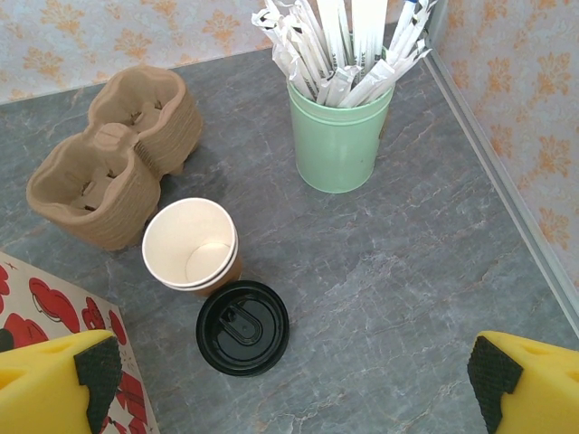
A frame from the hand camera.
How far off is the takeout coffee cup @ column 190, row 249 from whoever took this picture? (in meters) Roughly 0.406 m from the viewpoint.
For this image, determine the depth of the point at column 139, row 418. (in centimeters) 33.2 cm from the camera.
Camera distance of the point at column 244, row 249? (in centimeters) 43.5 cm from the camera.
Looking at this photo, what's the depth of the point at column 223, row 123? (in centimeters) Somewhere near 52.4 cm.
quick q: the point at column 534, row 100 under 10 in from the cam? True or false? False
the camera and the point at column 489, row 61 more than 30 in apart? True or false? False
